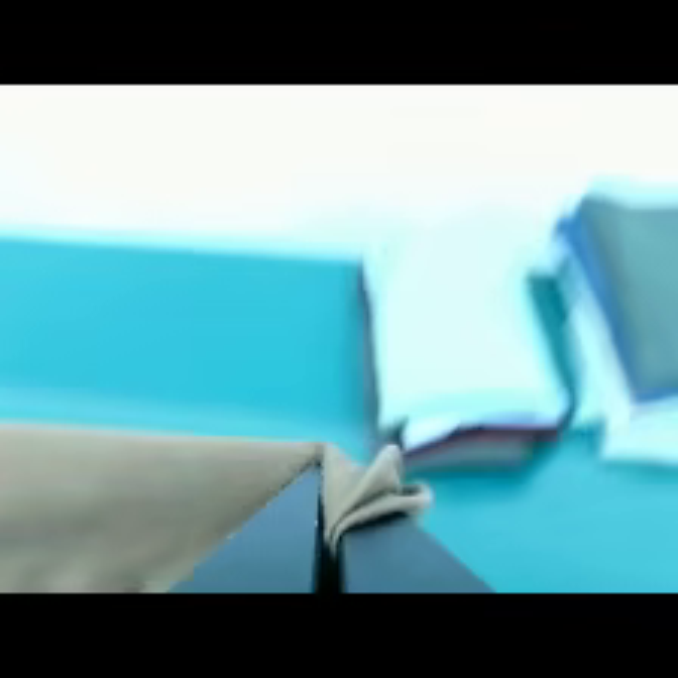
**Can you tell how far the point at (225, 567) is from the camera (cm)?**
11.4 cm

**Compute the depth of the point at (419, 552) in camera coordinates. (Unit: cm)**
11.8 cm

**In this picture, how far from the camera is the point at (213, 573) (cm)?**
11.1 cm

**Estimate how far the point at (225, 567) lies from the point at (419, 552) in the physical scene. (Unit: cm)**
3.3 cm

